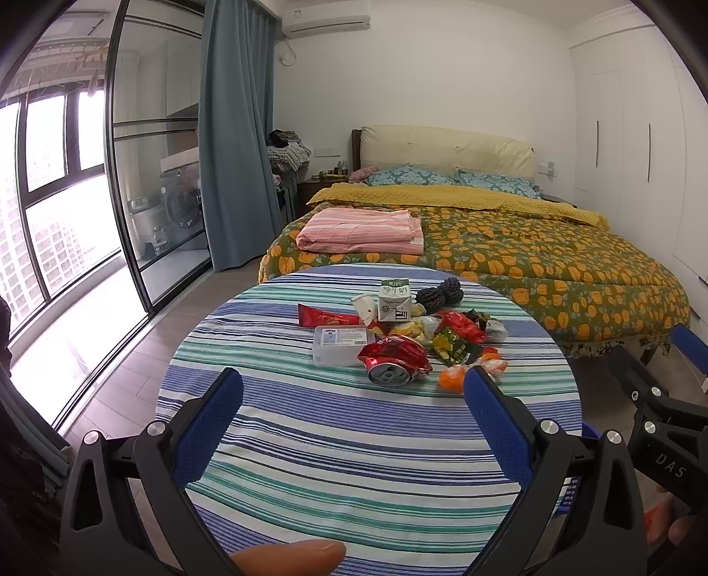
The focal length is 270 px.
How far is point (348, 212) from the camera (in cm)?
86.9
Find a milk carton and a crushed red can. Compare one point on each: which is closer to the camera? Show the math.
Milk carton: pixel (394, 294), depth ≈ 39.4 cm
Crushed red can: pixel (397, 359), depth ≈ 32.6 cm
Depths: 32.6 < 39.4
Closer to the camera: crushed red can
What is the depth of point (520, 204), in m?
1.202
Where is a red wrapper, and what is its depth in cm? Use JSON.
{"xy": [310, 317], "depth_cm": 44.9}
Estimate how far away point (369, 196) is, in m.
1.238
